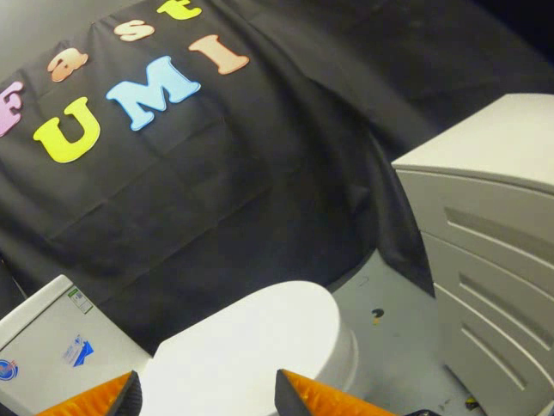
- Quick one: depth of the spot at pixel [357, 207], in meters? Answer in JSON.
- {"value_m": 1.196}
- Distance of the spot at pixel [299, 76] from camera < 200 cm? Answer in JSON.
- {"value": true}
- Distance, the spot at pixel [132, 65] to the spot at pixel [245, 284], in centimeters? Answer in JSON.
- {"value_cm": 129.0}
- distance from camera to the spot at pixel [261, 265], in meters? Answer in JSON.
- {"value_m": 1.109}
